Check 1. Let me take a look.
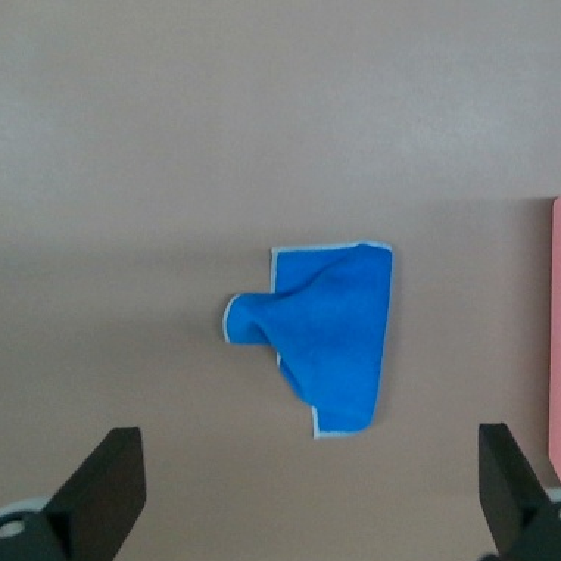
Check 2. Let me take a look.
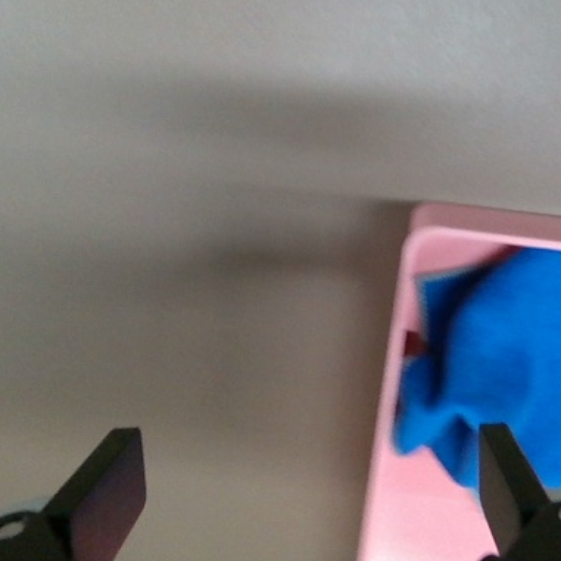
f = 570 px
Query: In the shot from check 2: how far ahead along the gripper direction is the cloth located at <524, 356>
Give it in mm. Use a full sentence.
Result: Along the gripper's pointing direction, the cloth located at <524, 356> lies ahead of the fingertips by 195 mm.
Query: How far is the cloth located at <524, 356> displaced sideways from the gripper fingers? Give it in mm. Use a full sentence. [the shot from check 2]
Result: The TCP must translate sideways to align with the cloth located at <524, 356>, by 124 mm to the right.
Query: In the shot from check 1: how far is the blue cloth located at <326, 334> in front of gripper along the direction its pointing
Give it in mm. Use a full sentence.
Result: Counting only the direction the gripper points, the blue cloth located at <326, 334> is ahead of the jaw tips by 418 mm.
